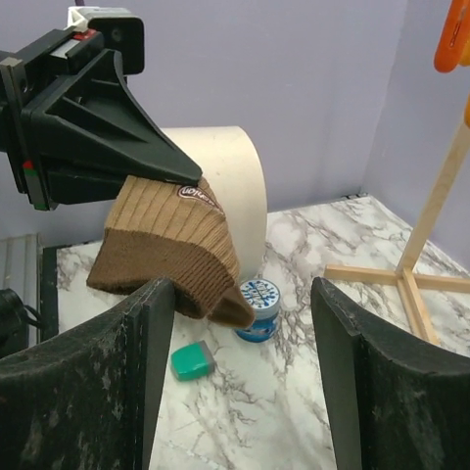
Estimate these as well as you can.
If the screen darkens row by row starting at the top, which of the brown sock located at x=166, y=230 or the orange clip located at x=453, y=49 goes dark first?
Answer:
The orange clip
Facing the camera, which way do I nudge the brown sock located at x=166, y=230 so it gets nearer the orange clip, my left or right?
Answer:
Left
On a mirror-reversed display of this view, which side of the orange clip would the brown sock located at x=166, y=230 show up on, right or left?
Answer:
Right
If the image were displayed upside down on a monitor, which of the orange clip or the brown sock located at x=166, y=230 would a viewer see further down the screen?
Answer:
The orange clip
